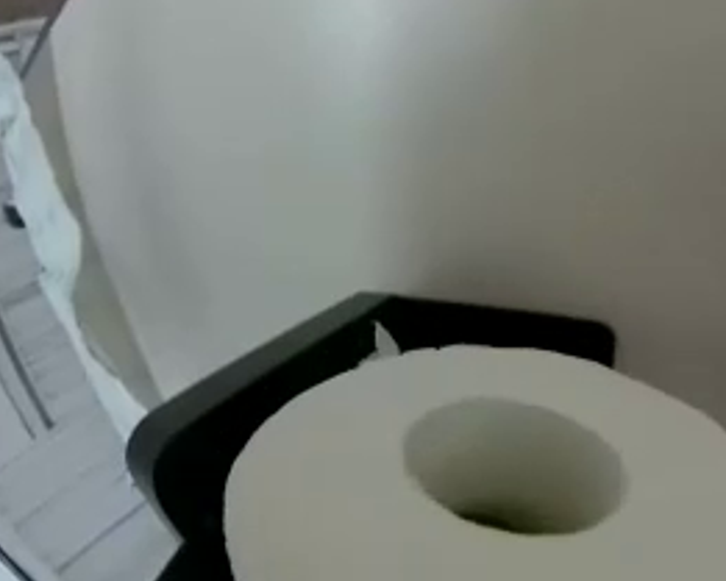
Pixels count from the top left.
Query: Which is closest to the camera between pixel [510, 151] and pixel [393, 184]? Answer in JSON.
Result: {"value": "pixel [510, 151]"}
Query: Which is closer to where the photo was taken from, pixel [496, 6] or pixel [260, 268]? Answer in JSON.
Result: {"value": "pixel [496, 6]"}
Query: Looking at this photo, what's the depth of pixel [694, 401] in meters? Answer in JSON.
Result: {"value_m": 0.09}
Query: Using depth, how far is pixel [452, 43] from pixel [694, 401] in meters? Answer in JSON.
Result: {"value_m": 0.12}
Query: What's the distance to pixel [452, 43] from the camera position in meters? Answer in JSON.
Result: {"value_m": 0.11}
Query: I'd like the distance from the camera to pixel [499, 284]. In meters, please. Answer in JSON.
Result: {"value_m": 0.13}
